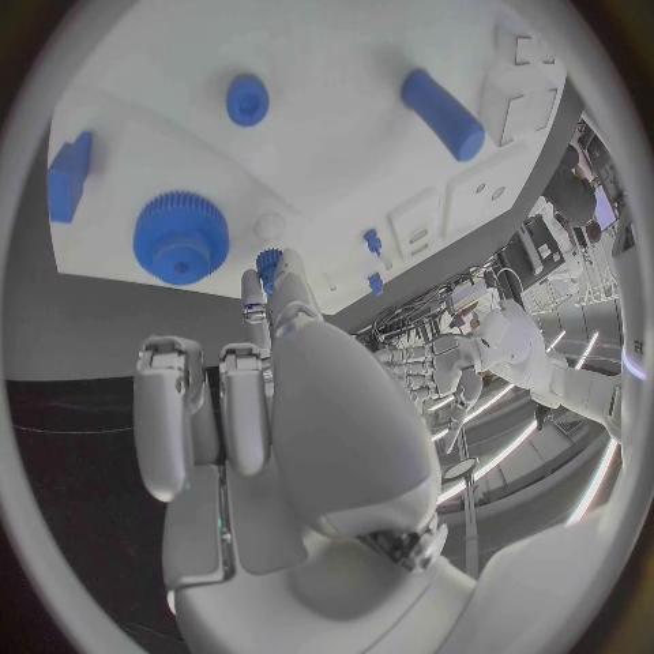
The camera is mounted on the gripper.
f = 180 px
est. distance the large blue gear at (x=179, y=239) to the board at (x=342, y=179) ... 10.1 centimeters
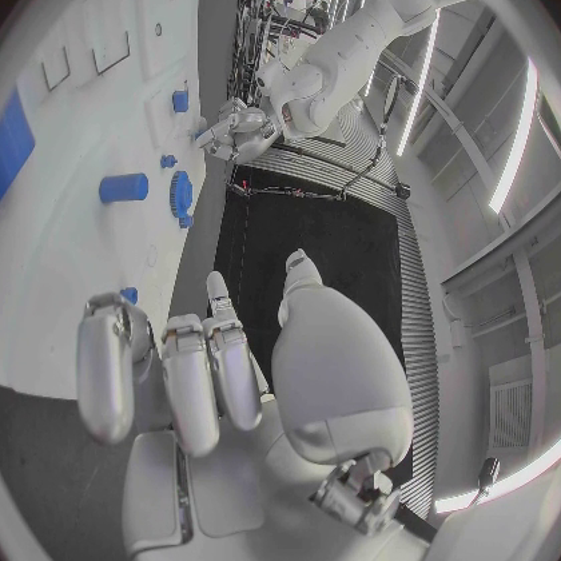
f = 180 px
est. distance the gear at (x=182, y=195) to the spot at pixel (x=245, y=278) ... 68.3 centimeters
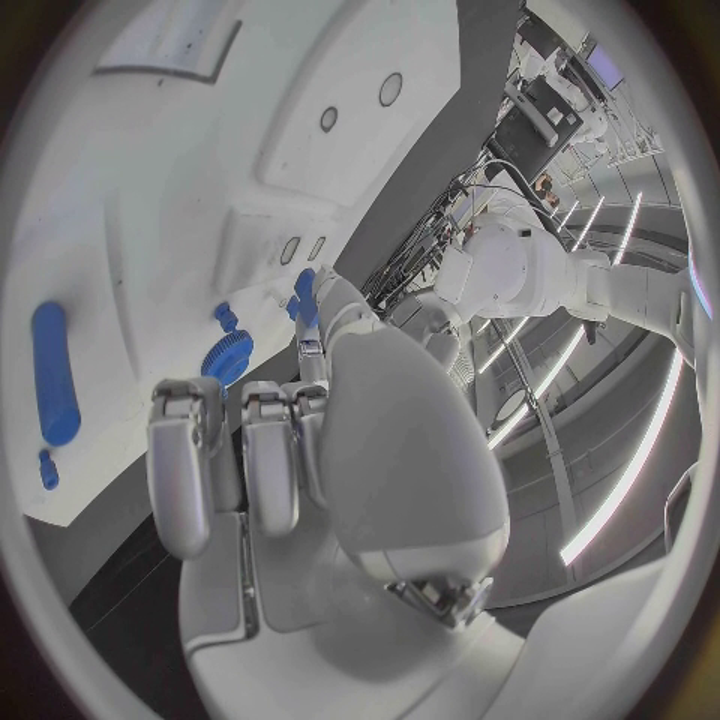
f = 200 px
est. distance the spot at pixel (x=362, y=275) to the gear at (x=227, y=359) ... 33.0 centimeters
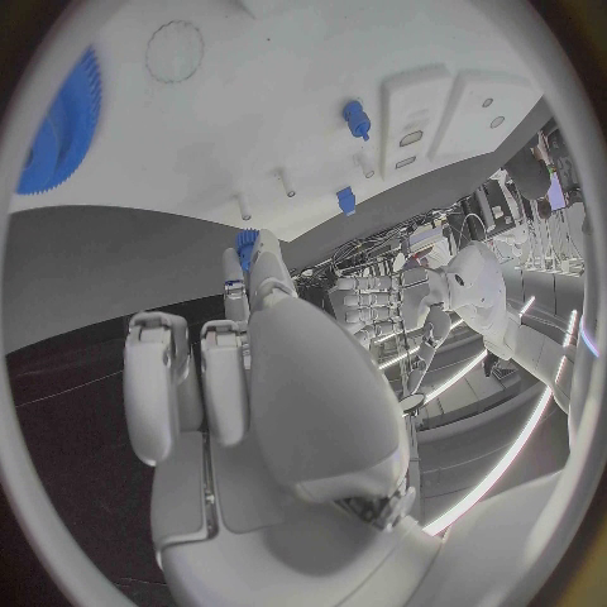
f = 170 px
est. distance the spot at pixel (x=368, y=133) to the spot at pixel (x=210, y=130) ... 11.4 centimeters
